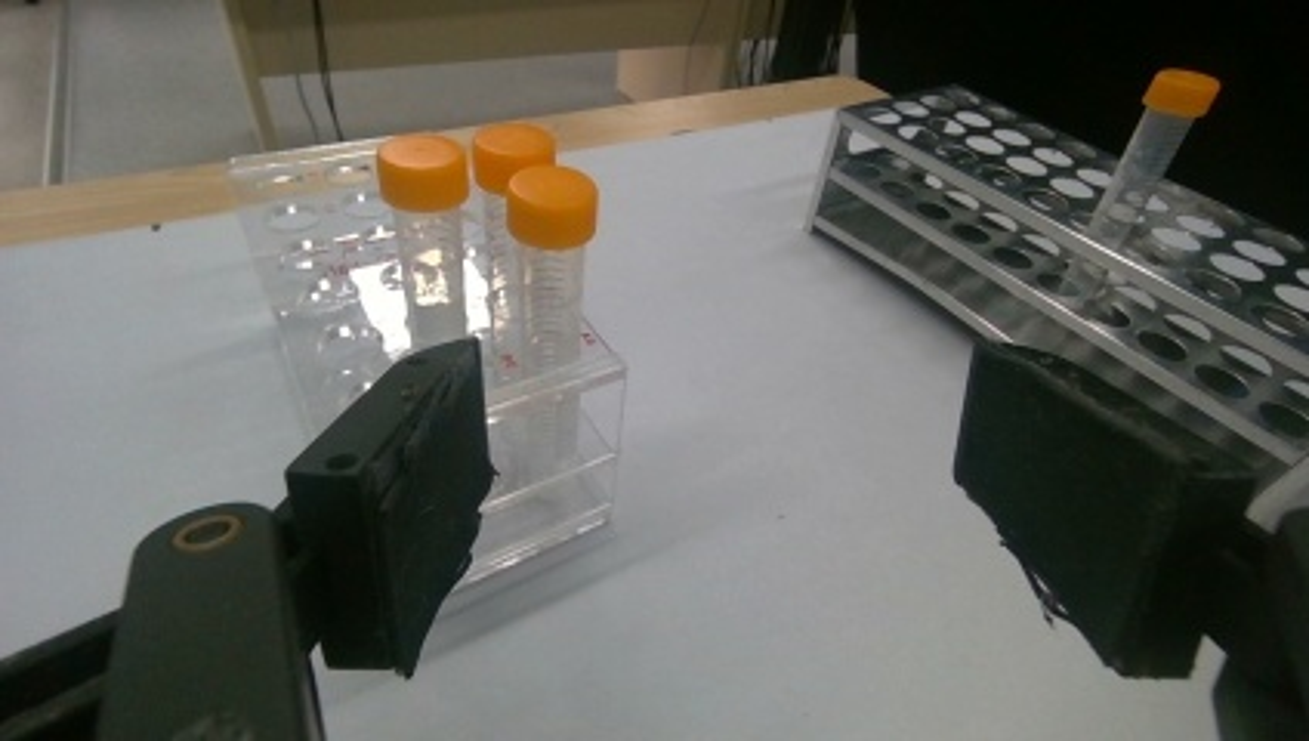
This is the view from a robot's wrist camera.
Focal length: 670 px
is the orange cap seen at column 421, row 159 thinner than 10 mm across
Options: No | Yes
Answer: No
